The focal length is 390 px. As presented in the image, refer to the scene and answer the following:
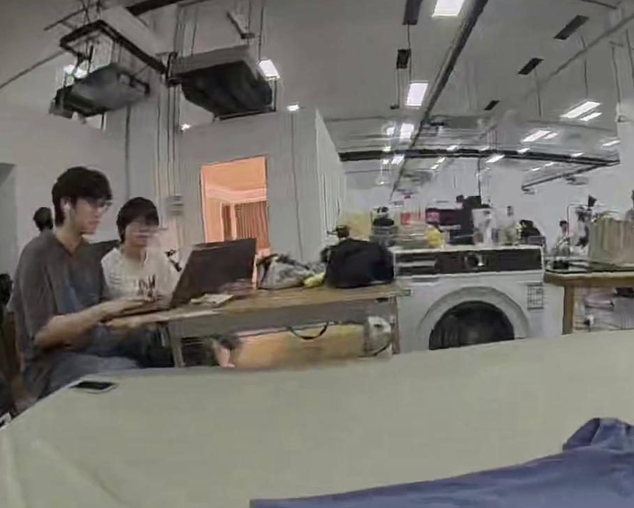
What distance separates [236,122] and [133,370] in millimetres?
5760

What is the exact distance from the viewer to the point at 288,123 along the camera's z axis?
6295 millimetres

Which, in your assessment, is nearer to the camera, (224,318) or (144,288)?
(224,318)

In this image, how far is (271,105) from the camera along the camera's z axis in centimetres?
634.8

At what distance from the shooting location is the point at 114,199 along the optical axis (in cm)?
566.7

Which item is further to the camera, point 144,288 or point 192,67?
point 192,67

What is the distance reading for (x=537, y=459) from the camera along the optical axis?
0.413 m

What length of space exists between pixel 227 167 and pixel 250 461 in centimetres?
629.3

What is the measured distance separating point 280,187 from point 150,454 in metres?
5.889

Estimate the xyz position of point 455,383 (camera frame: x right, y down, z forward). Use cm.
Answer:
(29.6, 27.9, 78.4)

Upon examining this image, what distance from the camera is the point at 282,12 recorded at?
635.3cm

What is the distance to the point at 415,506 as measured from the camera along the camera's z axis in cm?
38.3

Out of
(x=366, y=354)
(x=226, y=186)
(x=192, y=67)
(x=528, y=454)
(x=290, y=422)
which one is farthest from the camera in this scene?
(x=226, y=186)

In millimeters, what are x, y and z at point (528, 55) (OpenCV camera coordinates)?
(4075, -4501, 7077)

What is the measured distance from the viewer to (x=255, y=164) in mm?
6381

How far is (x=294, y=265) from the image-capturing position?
1528mm

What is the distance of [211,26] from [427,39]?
4023mm

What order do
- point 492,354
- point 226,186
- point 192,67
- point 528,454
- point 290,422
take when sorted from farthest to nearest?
point 226,186, point 192,67, point 492,354, point 290,422, point 528,454

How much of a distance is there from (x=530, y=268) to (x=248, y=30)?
728.2 cm

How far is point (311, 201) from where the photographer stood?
635.2 centimetres

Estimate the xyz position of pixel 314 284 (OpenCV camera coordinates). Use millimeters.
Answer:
(-8, 109, 1449)

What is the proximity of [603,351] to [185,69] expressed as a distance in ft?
18.098

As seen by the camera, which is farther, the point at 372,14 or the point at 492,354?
the point at 372,14
